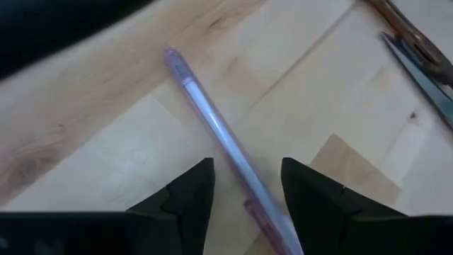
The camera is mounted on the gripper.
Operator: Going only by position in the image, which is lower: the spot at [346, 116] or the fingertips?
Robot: In the image, the fingertips appear lower than the spot at [346, 116].
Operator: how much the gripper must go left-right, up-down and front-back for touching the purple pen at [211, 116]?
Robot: Roughly 0.018 metres to the left, 0.022 metres up and 0.016 metres forward.
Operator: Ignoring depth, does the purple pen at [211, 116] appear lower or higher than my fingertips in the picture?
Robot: The purple pen at [211, 116] is higher in the picture.
